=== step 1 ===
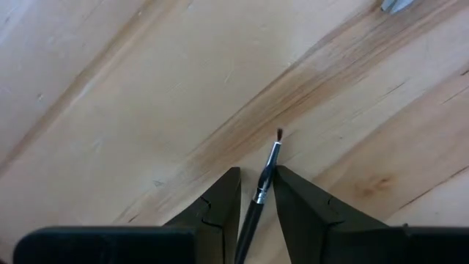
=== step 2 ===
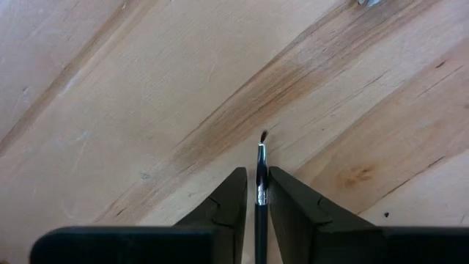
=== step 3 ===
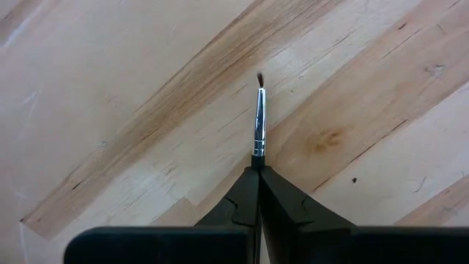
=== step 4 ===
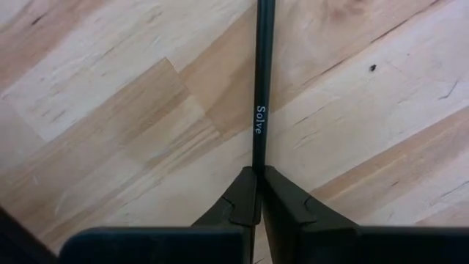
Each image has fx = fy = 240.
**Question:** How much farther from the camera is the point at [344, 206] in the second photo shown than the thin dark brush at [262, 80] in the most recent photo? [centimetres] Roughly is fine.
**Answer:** 2

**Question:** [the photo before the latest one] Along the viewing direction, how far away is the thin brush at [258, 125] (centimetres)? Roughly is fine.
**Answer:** 11

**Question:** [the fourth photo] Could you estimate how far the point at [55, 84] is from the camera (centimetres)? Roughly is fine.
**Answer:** 10

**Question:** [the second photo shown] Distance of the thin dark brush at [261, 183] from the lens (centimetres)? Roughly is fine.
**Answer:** 11

